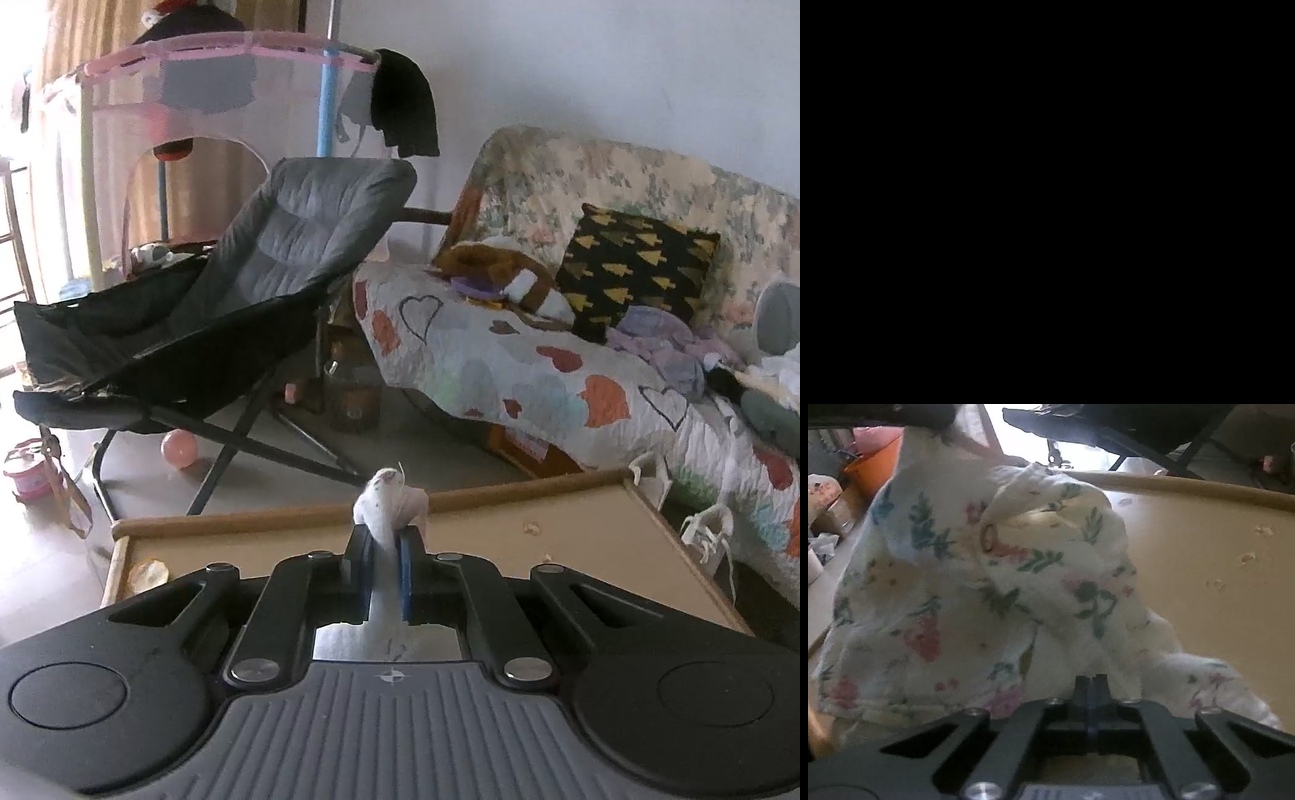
By my estimate, the spot at pixel (x=1185, y=557) is 26 cm from the camera.
By my estimate, the spot at pixel (x=862, y=488) is 207 cm from the camera.
By my estimate, the low tan table @ (x=1294, y=587) is 20 cm from the camera.
By my estimate, the spot at pixel (x=1227, y=538) is 26 cm from the camera.
By my estimate, the spot at pixel (x=1263, y=500) is 27 cm from the camera.
By my estimate, the spot at pixel (x=823, y=436) is 222 cm from the camera.
The spot at pixel (x=1189, y=753) appears at a camera distance of 7 cm.
The depth at the spot at pixel (x=1237, y=588) is 22 cm.
